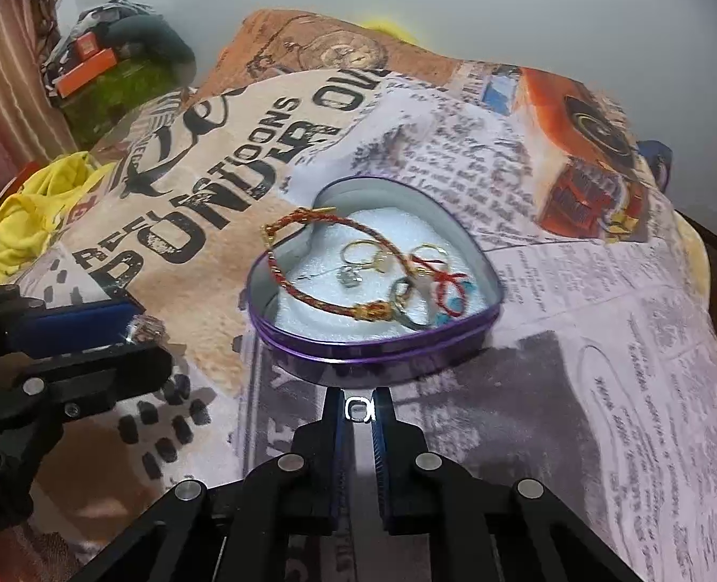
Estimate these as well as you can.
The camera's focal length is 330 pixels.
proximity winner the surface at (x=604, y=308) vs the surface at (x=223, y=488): surface at (x=223, y=488)
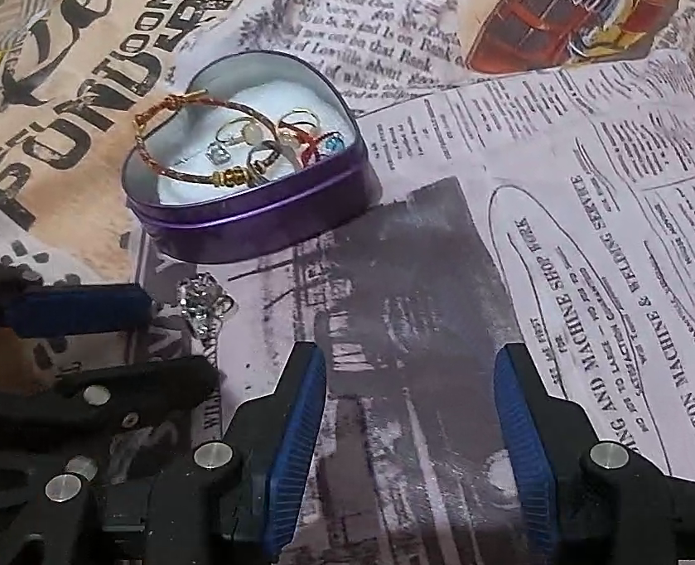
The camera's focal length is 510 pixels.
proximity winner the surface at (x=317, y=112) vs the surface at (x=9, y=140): surface at (x=317, y=112)
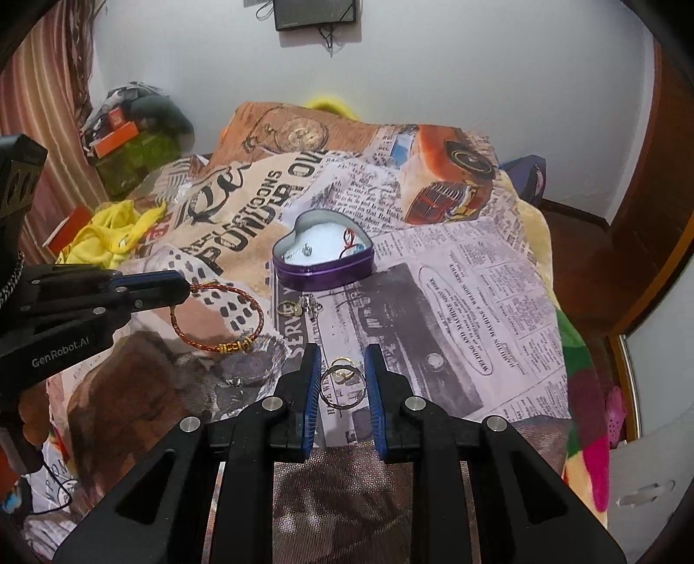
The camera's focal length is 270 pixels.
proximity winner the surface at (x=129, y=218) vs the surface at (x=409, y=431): surface at (x=409, y=431)
